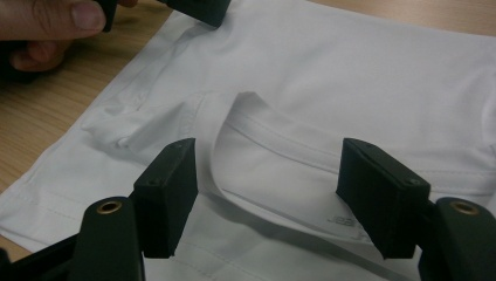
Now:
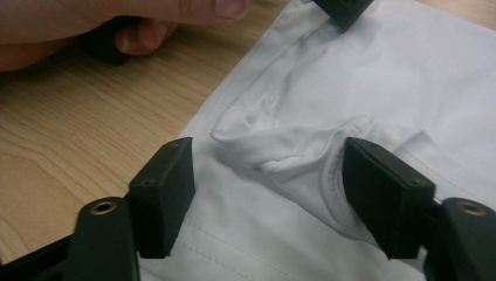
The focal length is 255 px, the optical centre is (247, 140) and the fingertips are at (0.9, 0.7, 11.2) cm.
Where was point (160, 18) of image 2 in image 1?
[31, 38]
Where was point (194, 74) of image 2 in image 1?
[89, 81]
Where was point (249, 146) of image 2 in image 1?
[104, 129]
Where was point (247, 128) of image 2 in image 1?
[105, 115]
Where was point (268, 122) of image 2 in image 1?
[134, 109]
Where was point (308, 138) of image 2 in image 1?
[159, 116]
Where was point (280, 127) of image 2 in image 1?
[142, 111]
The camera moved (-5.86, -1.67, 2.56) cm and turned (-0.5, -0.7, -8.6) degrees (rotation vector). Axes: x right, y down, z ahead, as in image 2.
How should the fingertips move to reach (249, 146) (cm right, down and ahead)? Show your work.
Match in image 1: (104, 129)
Lens distortion: small
Without the rotation = (104, 129) rotated by (0.5, 0.7, 8.6) degrees = (111, 106)
Shift in x = 111 − 249 = -138 px
Pixels from centre = 111 − 247 = -136 px
Depth = (focal length × move right − pixels from centre × move ahead) / shift = (255 × (-5.86) − (-136) × 2.56) / (-138) = (-1494.3 − (-348.16)) / (-138) = -1146.14 / (-138) = 8.3 cm
Right of the camera = (x − centre x) × depth / focal length = (249 − 247) × 8.3 / 255 = 0.1 cm
Down from the camera = (y − centre y) × depth / focal length = (146 − 140) × 8.3 / 255 = 0.2 cm
Offset = (right, down, depth) − fingertips = (0.1, 0.2, 8.3) − (0.9, 0.7, 11.2) = (-0.8, -0.5, -2.9) cm
Between the fingers? maybe
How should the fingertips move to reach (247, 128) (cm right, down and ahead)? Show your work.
Match in image 1: (105, 115)
Lens distortion: small
Without the rotation = (105, 115) rotated by (0.5, 0.7, 8.6) degrees = (114, 92)
Shift in x = 114 − 247 = -133 px
Pixels from centre = 114 − 247 = -133 px
Depth = (focal length × move right − pixels from centre × move ahead) / shift = (255 × (-5.86) − (-133) × 2.56) / (-133) = (-1494.3 − (-340.48)) / (-133) = -1153.82 / (-133) = 8.7 cm
Right of the camera = (x − centre x) × depth / focal length = (247 − 247) × 8.7 / 255 = 0.0 cm
Down from the camera = (y − centre y) × depth / focal length = (128 − 140) × 8.7 / 255 = -0.4 cm
Offset = (right, down, depth) − fingertips = (0.0, -0.4, 8.7) − (0.9, 0.7, 11.2) = (-0.9, -1.1, -2.5) cm
Between the fingers? no
